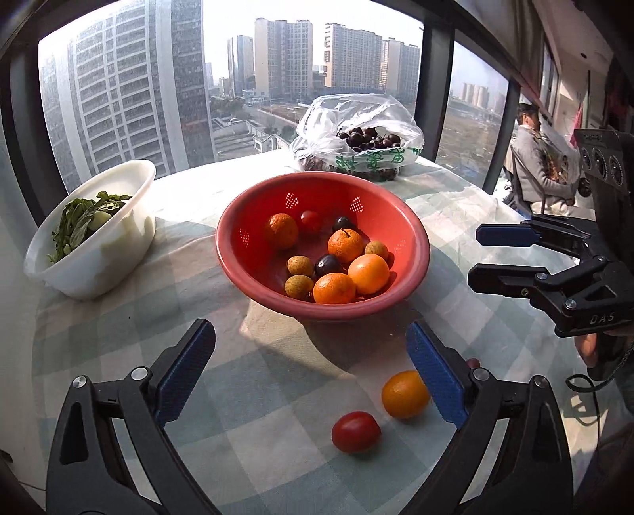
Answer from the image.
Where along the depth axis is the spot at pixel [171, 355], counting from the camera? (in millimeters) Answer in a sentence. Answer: Seen from the camera, the spot at pixel [171, 355] lies at a depth of 76 millimeters.
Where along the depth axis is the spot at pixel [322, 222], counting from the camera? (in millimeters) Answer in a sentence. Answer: Seen from the camera, the spot at pixel [322, 222] lies at a depth of 280 millimeters.
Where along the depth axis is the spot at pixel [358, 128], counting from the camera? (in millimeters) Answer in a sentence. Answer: Seen from the camera, the spot at pixel [358, 128] lies at a depth of 477 millimeters.
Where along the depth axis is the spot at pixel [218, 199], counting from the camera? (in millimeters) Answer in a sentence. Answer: Seen from the camera, the spot at pixel [218, 199] lies at a depth of 360 millimeters.
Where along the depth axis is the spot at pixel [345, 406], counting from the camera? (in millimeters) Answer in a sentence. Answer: Seen from the camera, the spot at pixel [345, 406] lies at a depth of 155 millimeters.
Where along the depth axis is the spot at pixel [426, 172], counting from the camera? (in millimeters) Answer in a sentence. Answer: Seen from the camera, the spot at pixel [426, 172] lies at a depth of 459 millimeters.
